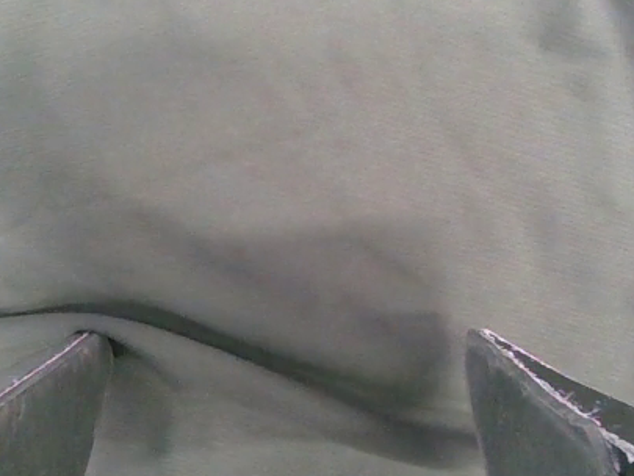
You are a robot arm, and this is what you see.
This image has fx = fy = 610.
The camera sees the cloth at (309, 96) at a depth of 0.15 meters.
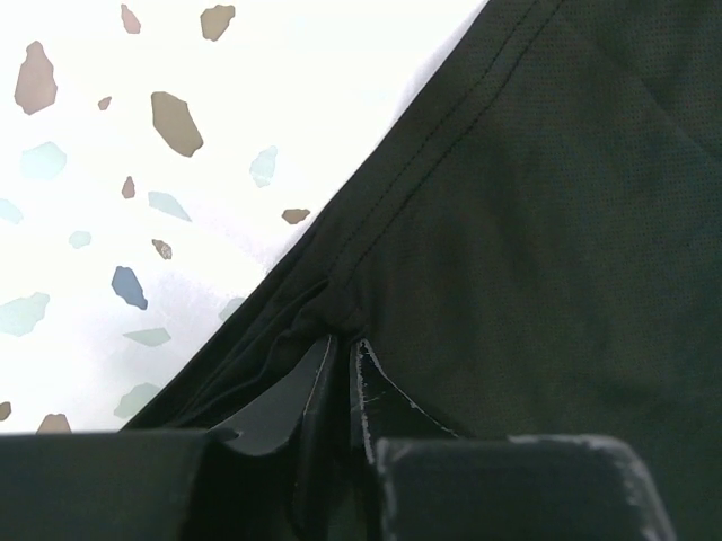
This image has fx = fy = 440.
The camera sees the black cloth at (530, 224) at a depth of 0.15 meters.
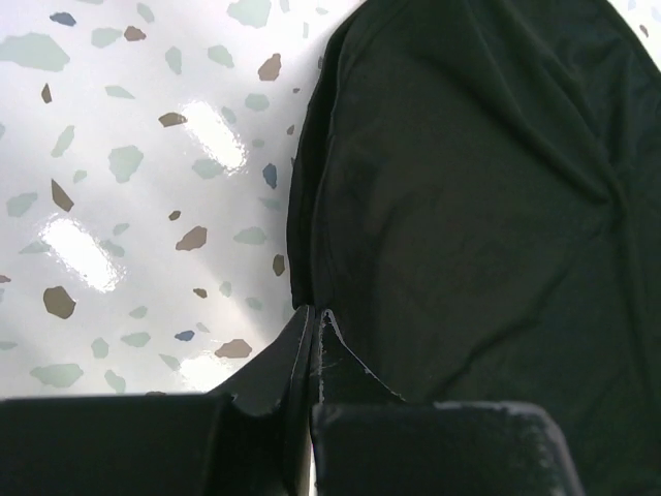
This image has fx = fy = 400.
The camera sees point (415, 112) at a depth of 0.29 meters.
